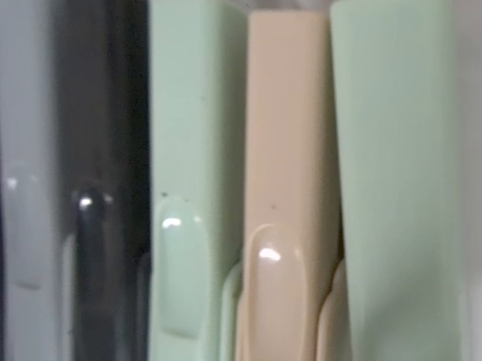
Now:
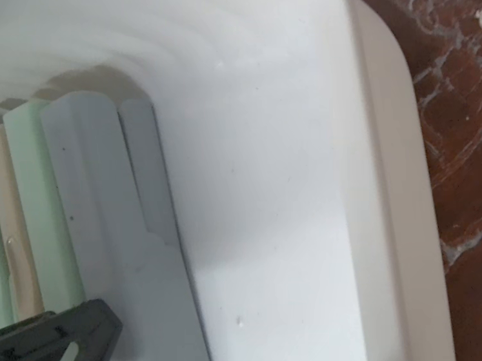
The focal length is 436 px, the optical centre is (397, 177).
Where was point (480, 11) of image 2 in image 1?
out of view
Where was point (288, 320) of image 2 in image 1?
out of view
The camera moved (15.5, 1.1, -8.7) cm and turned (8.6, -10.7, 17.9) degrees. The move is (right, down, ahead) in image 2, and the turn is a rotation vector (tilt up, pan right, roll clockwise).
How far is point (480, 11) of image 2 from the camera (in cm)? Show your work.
Same point in image 1: out of view, so can't triangulate
Depth ≈ 14.4 cm
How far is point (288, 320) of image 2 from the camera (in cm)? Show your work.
Same point in image 1: out of view, so can't triangulate
Depth ≈ 17.9 cm
